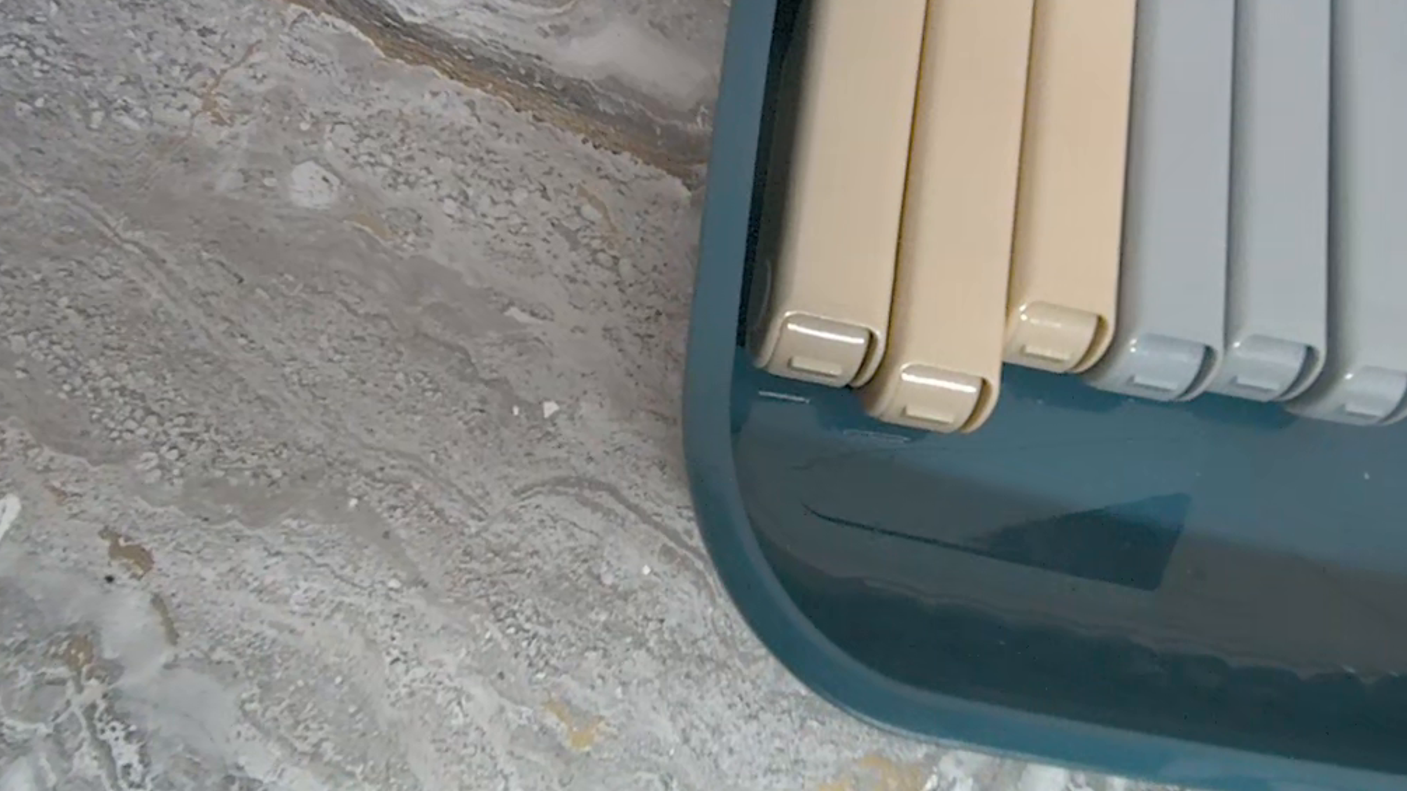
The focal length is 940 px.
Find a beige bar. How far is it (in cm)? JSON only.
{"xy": [937, 380], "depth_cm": 20.4}
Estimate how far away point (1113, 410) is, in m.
0.245
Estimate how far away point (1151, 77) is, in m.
0.224
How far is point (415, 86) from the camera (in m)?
0.220
